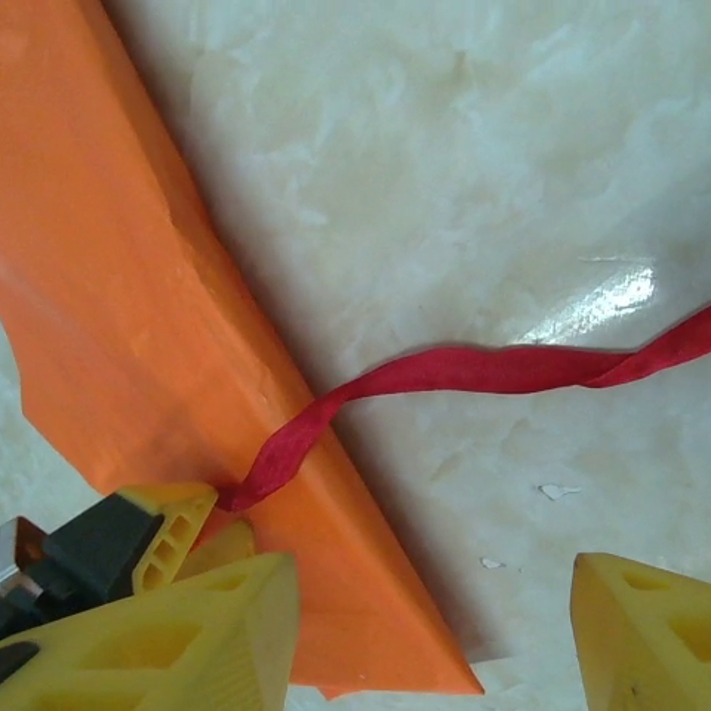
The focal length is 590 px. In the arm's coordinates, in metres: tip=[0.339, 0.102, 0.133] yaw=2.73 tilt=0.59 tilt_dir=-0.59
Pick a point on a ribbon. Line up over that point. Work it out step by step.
Ribbon: pixel (548, 366)
Where the gripper would land: (640, 362)
Gap right in the picture: about -0.032 m
Gap up in the picture: about -0.007 m
Picture right, in the arm's axes = (cos(yaw), sin(yaw)) = (cos(2.73), sin(2.73)) = (-0.916, 0.400)
Picture up, in the arm's axes = (-sin(yaw), cos(yaw)) = (-0.400, -0.916)
Move = gap right * picture right + gap up * picture up = -0.032 * (-0.916, 0.400) + (-0.007) * (-0.400, -0.916) = (0.032, -0.006) m
New position = tip + move = (0.339, 0.102) + (0.032, -0.006) = (0.371, 0.096) m
Length of the move = sqrt(0.032^2 + (-0.006)^2) = 0.033 m
Already lined up (within 0.02 m)? 0.033 >= 0.02, so no
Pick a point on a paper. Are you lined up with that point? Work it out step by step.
Paper: pixel (105, 296)
Where the gripper would land: (640, 362)
Gap right in the picture: about -0.239 m
Gap up in the picture: about -0.001 m
Picture right, in the arm's axes = (cos(yaw), sin(yaw)) = (cos(2.73), sin(2.73)) = (-0.916, 0.400)
Picture up, in the arm's axes = (-sin(yaw), cos(yaw)) = (-0.400, -0.916)
Move = gap right * picture right + gap up * picture up = -0.239 * (-0.916, 0.400) + (-0.001) * (-0.400, -0.916) = (0.219, -0.095) m
New position = tip + move = (0.339, 0.102) + (0.219, -0.095) = (0.558, 0.007) m
Length of the move = sqrt(0.219^2 + (-0.095)^2) = 0.239 m
Lined up (within 0.02 m)? 0.239 >= 0.02, so no
